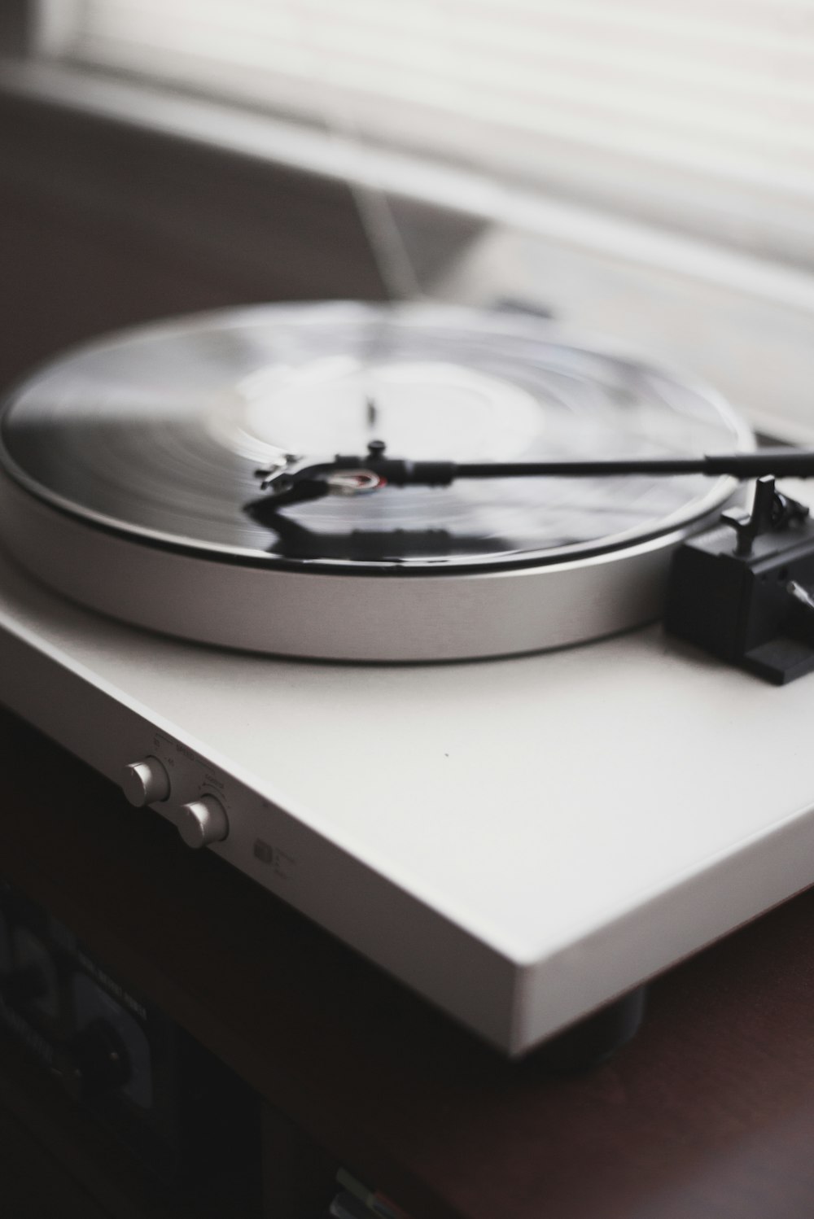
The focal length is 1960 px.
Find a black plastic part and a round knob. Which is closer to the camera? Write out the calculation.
Black plastic part: pixel (595, 1035), depth ≈ 62.5 cm
Round knob: pixel (93, 1062), depth ≈ 73.0 cm
Comparison: 62.5 < 73.0
Closer to the camera: black plastic part
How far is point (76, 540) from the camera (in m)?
0.707
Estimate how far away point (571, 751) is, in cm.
64.0
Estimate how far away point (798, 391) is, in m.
0.929
